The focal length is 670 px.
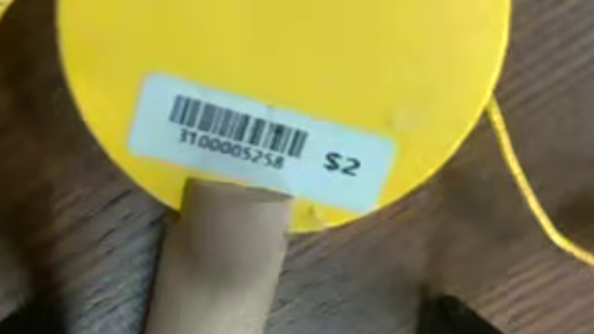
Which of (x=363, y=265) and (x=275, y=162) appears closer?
(x=275, y=162)

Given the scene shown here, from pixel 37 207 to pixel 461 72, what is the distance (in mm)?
59

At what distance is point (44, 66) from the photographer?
82 mm

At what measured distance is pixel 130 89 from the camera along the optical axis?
0.238 feet

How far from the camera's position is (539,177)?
94mm

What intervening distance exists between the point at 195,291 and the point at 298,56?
3.2 cm

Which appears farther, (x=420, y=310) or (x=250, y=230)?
(x=420, y=310)

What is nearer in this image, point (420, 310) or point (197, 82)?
point (197, 82)

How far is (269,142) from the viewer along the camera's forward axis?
0.077 meters

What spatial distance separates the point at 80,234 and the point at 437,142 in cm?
5.1

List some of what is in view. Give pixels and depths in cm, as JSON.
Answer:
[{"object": "wooden handle", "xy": [203, 322], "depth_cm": 8.4}]

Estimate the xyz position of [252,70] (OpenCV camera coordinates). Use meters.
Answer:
(-0.005, -0.011, 0.073)

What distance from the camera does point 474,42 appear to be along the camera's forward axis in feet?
0.242

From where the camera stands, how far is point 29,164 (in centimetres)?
8.8

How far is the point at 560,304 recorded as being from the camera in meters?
0.104

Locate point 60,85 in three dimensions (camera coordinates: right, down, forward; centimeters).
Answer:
(-3.1, -1.1, 8.3)

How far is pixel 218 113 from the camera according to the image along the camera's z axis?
75 mm

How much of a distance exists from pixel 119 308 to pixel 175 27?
4.8cm
